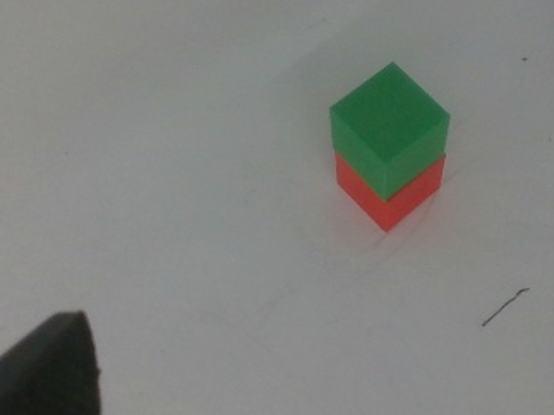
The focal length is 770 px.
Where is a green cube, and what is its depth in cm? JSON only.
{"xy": [388, 120], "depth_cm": 42.7}
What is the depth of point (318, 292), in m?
0.502
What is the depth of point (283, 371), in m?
0.480
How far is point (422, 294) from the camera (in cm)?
49.5
